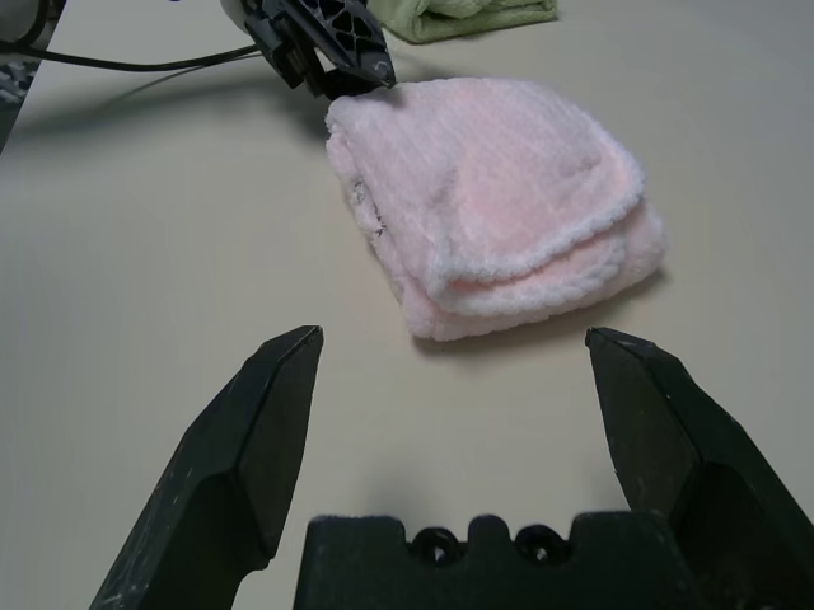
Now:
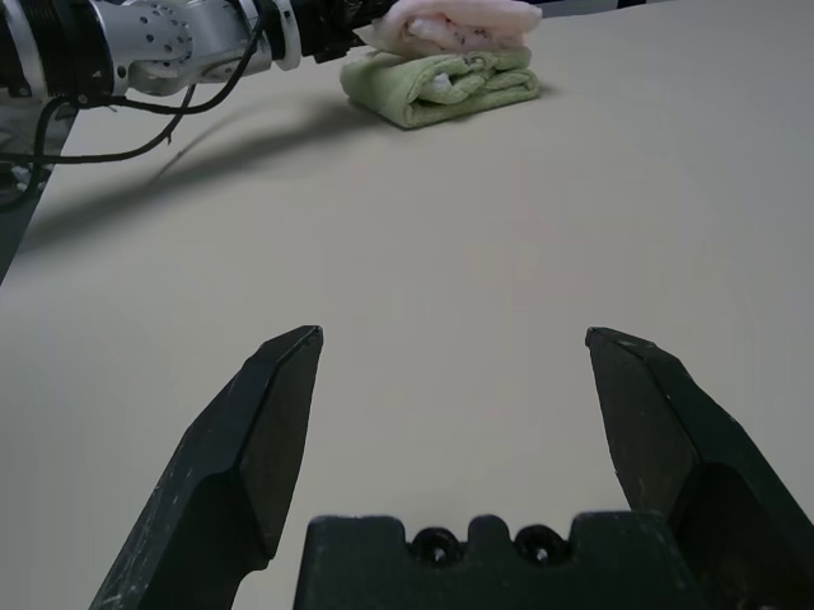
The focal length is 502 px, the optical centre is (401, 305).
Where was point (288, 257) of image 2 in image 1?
[296, 175]
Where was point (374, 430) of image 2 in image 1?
[401, 354]
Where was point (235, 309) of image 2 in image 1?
[244, 228]
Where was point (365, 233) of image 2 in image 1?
hidden
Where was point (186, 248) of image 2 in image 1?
[184, 162]
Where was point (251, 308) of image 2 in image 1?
[260, 227]
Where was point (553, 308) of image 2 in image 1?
hidden
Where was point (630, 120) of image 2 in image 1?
[650, 47]
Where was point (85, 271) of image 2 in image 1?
[74, 183]
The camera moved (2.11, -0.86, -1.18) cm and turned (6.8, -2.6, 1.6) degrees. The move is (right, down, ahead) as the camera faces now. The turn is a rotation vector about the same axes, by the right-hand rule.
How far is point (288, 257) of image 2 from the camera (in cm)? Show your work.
Same point in image 1: (296, 175)
Lens distortion: small
Without the rotation = (296, 175) rotated by (-6.8, 2.6, -1.6) degrees = (319, 240)
Disparity in x = 319 - 288 = 31 px
Pixels from centre = 319 - 401 = -82 px
Depth = (focal length * move right - pixels from centre * move ahead) / disparity = (502 * 2.11 - (-82) * (-1.18)) / 31 = (1059.22 - 96.76) / 31 = 962.46 / 31 = 31.0 cm
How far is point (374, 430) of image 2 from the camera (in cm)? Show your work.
Same point in image 1: (401, 354)
Lens distortion: small
Without the rotation = (401, 354) rotated by (-6.8, 2.6, -1.6) degrees = (426, 415)
Disparity in x = 426 - 374 = 52 px
Pixels from centre = 426 - 401 = 25 px
Depth = (focal length * move right - pixels from centre * move ahead) / disparity = (502 * 2.11 - 25 * (-1.18)) / 52 = (1059.22 - (-29.5)) / 52 = 1088.72 / 52 = 20.9 cm
